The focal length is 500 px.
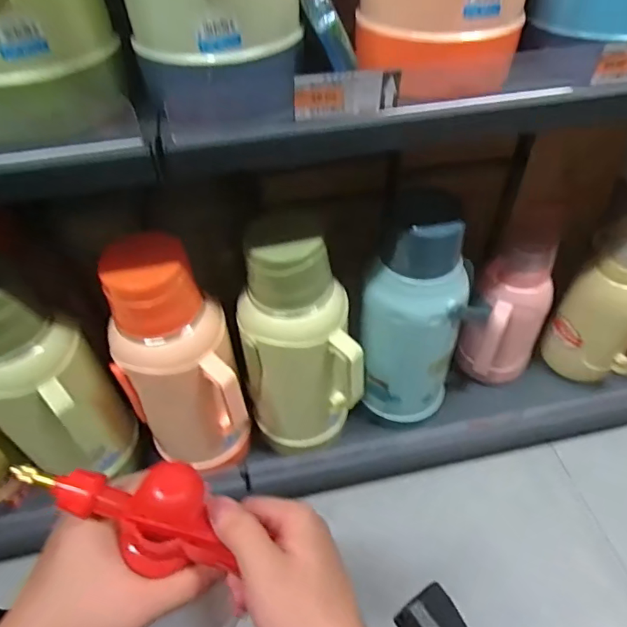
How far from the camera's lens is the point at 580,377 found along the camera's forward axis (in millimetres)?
856

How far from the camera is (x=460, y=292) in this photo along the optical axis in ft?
2.105

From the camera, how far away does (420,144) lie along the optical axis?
0.679m

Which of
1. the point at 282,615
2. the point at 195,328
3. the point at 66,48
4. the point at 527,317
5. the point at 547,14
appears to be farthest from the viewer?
the point at 527,317

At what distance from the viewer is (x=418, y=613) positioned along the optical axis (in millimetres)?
276

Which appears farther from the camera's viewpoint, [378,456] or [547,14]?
[378,456]

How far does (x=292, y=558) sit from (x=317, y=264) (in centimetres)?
34.8

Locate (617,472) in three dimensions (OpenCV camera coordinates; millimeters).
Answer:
(554, 290, 905)

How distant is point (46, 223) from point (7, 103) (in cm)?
19.0

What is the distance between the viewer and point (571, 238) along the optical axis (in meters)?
0.862

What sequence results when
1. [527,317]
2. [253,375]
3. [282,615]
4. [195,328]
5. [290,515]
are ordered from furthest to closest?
[527,317], [253,375], [195,328], [290,515], [282,615]

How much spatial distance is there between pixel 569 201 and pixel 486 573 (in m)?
0.631

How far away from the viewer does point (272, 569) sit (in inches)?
10.68

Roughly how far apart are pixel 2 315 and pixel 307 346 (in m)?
0.339

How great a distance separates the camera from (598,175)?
0.807 meters

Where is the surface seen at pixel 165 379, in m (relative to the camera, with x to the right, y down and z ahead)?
(-0.232, 0.103, 0.779)

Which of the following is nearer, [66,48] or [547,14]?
[66,48]

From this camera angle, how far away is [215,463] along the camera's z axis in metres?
0.729

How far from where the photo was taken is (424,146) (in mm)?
684

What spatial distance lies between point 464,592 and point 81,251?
776mm

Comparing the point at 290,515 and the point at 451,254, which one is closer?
the point at 290,515

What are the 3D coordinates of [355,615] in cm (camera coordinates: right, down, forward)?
(2.4, 16.9, 27.7)

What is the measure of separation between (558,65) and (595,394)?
0.593 metres
